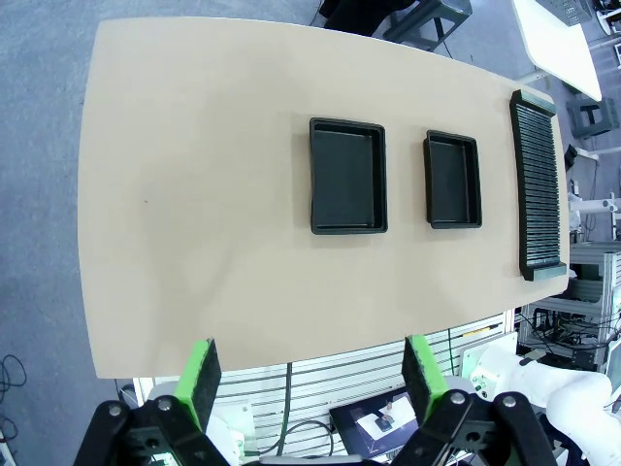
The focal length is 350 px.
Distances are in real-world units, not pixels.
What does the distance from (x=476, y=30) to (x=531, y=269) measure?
202.1 centimetres

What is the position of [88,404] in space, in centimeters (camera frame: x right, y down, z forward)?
(-96.4, 72.3, 118.2)

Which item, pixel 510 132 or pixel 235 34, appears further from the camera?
pixel 510 132

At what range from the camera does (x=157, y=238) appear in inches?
19.31

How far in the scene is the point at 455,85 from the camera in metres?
0.686

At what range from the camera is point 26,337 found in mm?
1087

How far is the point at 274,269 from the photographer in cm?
55.4

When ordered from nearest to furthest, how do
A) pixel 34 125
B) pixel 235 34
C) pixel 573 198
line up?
pixel 235 34
pixel 34 125
pixel 573 198

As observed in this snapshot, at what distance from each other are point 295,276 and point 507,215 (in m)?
0.540

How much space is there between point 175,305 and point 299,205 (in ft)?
0.831

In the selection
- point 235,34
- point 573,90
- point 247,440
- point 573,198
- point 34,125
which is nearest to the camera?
point 235,34

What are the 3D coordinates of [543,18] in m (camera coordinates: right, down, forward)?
(0.837, -0.786, 0.870)

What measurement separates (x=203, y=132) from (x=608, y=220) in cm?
372.8

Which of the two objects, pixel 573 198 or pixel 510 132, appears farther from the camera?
pixel 573 198

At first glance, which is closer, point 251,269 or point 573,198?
point 251,269

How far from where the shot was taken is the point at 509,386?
77.0cm

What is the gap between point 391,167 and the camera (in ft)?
2.056

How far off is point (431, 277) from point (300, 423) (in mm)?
437

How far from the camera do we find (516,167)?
2.482 feet

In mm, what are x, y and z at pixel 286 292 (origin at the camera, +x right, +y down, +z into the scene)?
(-39, 89, 561)

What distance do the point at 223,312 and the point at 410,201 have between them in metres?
0.392

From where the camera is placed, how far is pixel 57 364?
3.731 ft

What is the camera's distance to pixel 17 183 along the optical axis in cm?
106.5
